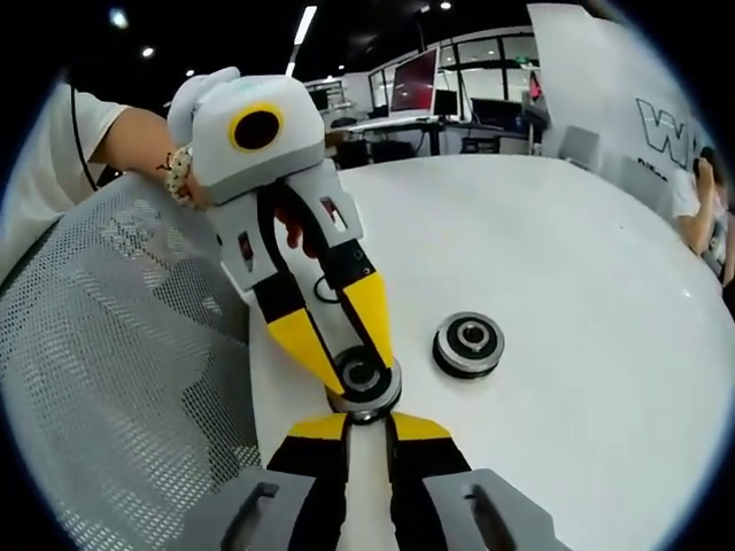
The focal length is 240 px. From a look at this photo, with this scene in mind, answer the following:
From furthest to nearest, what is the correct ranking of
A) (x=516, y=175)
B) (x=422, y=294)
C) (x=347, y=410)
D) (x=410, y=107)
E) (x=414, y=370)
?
(x=410, y=107) > (x=516, y=175) > (x=422, y=294) > (x=414, y=370) > (x=347, y=410)

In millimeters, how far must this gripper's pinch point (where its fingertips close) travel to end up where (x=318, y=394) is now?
37

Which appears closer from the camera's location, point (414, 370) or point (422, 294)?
point (414, 370)

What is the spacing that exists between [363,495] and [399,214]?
296 mm

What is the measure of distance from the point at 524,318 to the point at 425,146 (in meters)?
2.221

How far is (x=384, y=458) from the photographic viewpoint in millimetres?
104

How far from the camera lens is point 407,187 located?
14.98 inches

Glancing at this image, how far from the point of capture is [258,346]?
16.8 centimetres

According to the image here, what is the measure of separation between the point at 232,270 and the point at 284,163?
0.214 feet

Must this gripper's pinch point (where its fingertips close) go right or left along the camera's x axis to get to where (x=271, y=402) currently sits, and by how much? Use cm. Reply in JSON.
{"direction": "left", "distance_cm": 6.6}

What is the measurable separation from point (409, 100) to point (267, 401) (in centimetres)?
86.6

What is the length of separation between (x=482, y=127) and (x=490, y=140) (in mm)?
146

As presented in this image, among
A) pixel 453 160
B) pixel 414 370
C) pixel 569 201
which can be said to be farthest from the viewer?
pixel 453 160

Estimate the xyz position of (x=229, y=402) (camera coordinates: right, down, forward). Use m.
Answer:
(-0.099, 0.075, 0.138)

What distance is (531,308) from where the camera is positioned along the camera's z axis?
162mm

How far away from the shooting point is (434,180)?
1.306 ft

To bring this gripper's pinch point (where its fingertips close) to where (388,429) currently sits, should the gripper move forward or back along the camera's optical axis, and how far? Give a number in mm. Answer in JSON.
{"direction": "back", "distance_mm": 27}

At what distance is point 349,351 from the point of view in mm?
136

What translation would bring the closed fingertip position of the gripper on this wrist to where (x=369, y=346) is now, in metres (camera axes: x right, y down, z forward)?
(-0.004, -0.034, 0.003)

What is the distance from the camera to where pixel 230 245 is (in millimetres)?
117

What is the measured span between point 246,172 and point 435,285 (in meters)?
0.160

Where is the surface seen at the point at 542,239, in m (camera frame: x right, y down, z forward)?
(0.206, -0.066, 0.231)

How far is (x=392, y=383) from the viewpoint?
4.69 inches

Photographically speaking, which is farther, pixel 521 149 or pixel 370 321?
pixel 521 149

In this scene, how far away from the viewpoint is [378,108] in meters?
4.197

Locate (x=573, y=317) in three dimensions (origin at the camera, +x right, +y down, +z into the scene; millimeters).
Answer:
(167, 19, 147)

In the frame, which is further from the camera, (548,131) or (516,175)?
(548,131)
